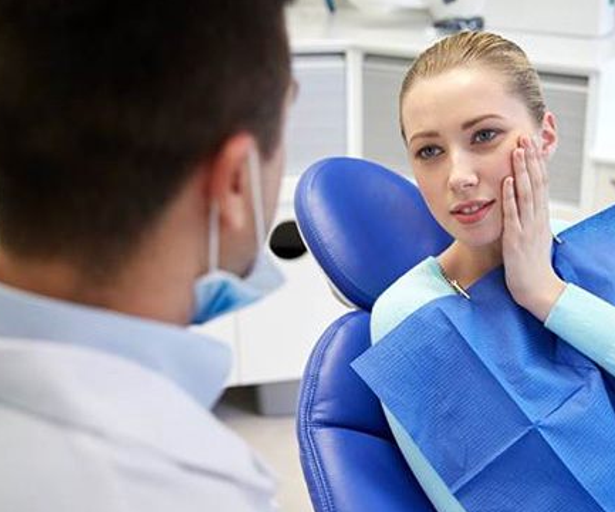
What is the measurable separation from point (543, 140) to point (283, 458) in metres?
1.52

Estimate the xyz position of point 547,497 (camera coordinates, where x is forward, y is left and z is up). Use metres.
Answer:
(1.09, -0.29, -0.30)

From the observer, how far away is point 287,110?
75 centimetres

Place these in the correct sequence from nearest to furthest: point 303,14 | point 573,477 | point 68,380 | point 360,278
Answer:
point 68,380 < point 573,477 < point 360,278 < point 303,14

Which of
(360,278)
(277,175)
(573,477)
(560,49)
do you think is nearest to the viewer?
(277,175)

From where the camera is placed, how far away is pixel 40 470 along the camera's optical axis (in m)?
0.59

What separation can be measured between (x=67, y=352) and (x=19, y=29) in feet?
0.73

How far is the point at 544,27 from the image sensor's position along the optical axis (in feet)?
8.47

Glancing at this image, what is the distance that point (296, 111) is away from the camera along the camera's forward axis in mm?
2412

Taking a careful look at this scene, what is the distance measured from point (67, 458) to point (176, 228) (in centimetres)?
19

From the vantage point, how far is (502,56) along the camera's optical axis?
1.22 meters

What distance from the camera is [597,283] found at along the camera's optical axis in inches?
48.1

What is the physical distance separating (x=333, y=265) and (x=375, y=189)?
0.56ft

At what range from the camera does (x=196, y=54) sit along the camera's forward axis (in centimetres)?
63

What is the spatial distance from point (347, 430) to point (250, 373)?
148cm

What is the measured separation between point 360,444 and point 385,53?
1471 millimetres

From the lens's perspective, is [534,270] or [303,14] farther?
[303,14]

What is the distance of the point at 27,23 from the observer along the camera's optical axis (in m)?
0.61

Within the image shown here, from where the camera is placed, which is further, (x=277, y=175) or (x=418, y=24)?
(x=418, y=24)

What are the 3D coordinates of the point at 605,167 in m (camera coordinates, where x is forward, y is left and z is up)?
(2.15, -0.72, 0.21)

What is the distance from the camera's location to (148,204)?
2.15 feet

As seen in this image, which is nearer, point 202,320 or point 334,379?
point 202,320

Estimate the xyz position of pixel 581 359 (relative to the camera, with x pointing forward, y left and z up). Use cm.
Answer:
(116, -36, -13)
